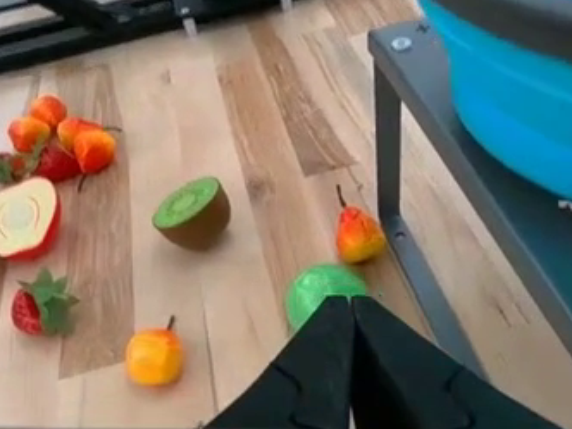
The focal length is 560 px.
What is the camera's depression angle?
44 deg.
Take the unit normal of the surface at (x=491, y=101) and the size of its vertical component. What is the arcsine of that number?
20 deg.
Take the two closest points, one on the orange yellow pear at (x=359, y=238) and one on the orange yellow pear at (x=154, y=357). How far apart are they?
0.106 m.
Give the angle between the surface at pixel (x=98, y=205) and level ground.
0 deg.
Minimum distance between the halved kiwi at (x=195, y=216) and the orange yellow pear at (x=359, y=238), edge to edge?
0.070 m.
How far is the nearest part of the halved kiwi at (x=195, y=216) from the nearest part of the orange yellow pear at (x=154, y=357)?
0.048 m.
